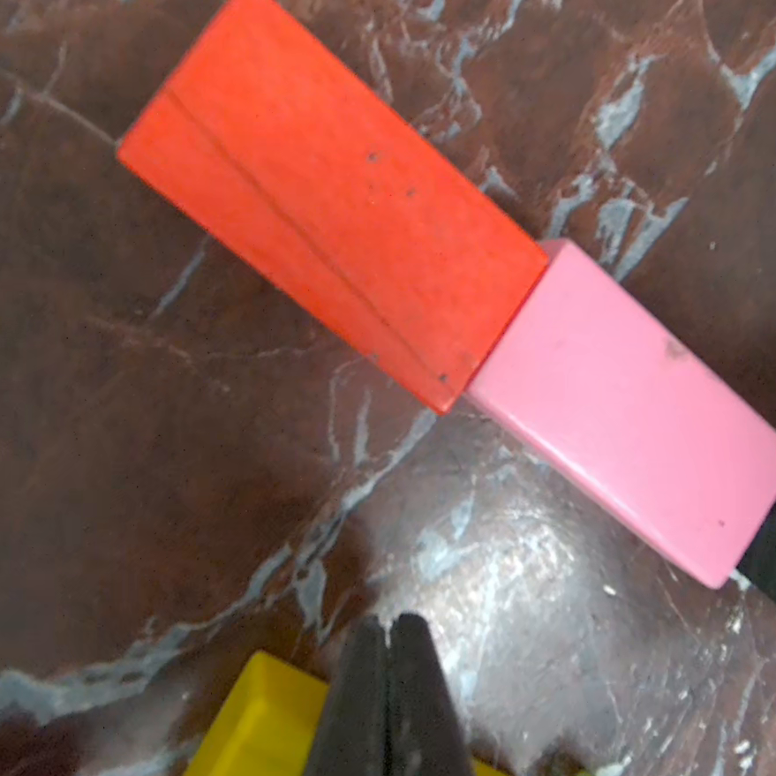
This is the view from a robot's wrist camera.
Verify: width of the pink block at (591, 380) > 5.5 cm? Answer in JSON.
Answer:
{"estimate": false}
More than 5 cm wide: is that true of the red block at (267, 141)? Answer in JSON.
Answer:
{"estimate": false}
The red block at (267, 141) length? Give it in centimeters. Answer in JSON.
Answer:
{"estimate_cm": 5.9}
